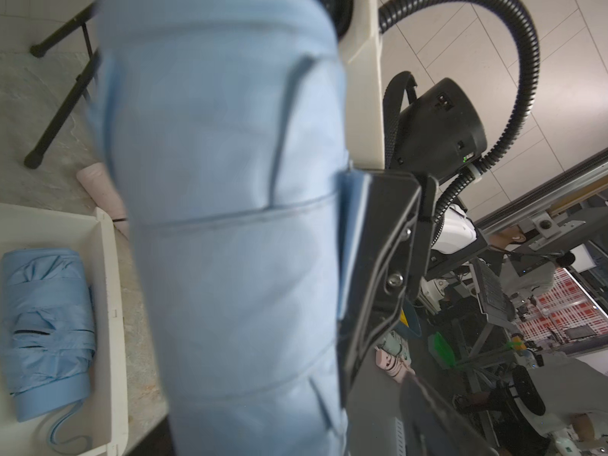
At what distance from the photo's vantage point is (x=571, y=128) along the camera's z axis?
0.663 metres

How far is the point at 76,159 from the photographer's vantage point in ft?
1.623

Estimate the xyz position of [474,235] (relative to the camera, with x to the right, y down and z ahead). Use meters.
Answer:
(0.290, 0.013, 0.421)

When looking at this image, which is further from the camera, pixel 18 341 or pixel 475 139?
pixel 18 341

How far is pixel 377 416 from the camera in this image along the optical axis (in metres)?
0.696

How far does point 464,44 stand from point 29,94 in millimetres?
928

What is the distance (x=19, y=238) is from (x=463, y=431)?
499 millimetres

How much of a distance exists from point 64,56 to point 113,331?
640 mm

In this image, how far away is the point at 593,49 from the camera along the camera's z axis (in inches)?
23.04

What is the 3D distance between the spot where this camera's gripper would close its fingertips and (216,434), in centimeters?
4.5

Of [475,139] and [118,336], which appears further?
[118,336]

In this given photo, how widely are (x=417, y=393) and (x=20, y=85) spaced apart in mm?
753

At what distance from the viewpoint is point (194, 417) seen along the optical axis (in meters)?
0.057

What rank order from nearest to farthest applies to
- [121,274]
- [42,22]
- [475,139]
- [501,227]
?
[475,139], [121,274], [42,22], [501,227]

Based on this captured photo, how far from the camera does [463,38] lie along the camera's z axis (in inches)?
24.53

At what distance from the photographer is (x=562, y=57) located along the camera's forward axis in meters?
0.601

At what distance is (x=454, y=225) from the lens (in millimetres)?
371

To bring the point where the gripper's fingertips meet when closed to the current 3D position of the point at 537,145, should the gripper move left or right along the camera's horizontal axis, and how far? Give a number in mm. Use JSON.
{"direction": "right", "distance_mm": 650}

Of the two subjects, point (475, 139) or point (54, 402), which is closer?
point (475, 139)

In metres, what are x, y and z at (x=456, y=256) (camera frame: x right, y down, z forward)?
(0.265, 0.047, 0.431)

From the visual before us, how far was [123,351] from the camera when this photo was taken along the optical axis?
29.5 centimetres

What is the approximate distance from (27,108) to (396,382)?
113.4cm

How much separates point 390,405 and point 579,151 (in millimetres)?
868

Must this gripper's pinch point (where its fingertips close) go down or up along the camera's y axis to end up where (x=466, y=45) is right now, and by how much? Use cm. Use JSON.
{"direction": "up", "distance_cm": 47.3}

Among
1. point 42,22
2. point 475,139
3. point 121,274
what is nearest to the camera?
point 475,139

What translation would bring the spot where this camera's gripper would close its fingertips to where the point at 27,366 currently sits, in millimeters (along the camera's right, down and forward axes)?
(-275, 73, 161)

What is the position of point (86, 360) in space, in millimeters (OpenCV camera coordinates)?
(-246, 140, 291)
